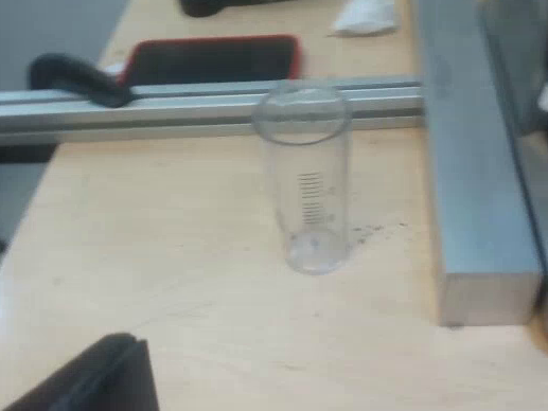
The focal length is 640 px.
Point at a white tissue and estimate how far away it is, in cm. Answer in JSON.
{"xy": [370, 14], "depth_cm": 59.1}
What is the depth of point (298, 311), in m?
0.385
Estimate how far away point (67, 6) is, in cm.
121.0
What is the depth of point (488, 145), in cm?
40.4
